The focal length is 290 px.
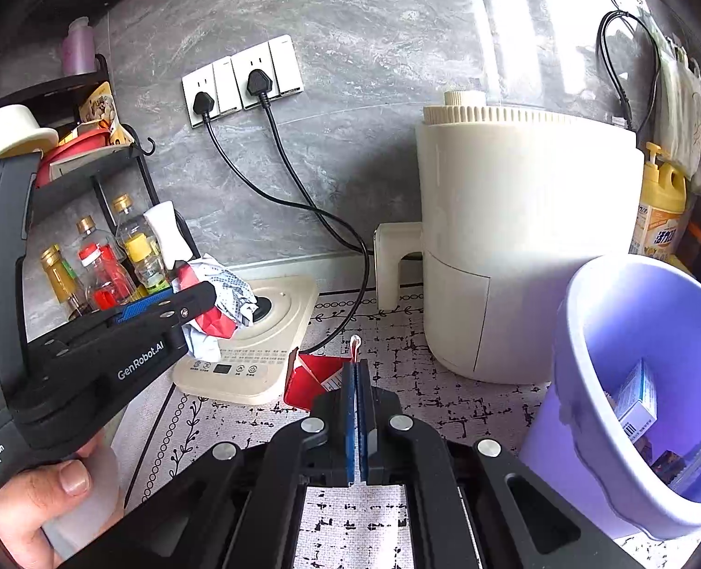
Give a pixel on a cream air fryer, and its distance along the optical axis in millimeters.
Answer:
(513,255), 173 millimeters

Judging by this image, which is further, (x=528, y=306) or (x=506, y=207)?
(x=528, y=306)

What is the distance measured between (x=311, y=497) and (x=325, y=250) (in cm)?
34.4

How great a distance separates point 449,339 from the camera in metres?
0.255

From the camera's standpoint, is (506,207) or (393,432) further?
(506,207)

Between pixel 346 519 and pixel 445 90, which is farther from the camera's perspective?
pixel 445 90

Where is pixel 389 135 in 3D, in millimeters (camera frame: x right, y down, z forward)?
(51, -197, 336)

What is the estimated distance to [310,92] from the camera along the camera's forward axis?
310mm

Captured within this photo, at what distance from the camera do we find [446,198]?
0.617 feet

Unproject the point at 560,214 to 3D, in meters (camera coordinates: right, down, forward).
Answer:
(0.136, -0.047, 0.144)

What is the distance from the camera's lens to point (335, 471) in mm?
63

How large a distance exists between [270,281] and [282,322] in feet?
0.364

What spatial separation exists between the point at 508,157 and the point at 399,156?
234 mm

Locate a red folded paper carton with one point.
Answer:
(312, 380)

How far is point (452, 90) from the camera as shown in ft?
0.949

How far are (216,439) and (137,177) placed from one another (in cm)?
44.8

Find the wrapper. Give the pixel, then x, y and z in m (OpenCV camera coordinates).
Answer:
(221, 301), at (-0.082, 0.011, 0.169)

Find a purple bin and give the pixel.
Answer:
(629, 385)

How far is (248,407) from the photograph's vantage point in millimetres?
292

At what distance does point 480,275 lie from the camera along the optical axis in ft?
0.639

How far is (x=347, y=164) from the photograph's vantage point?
1.200ft
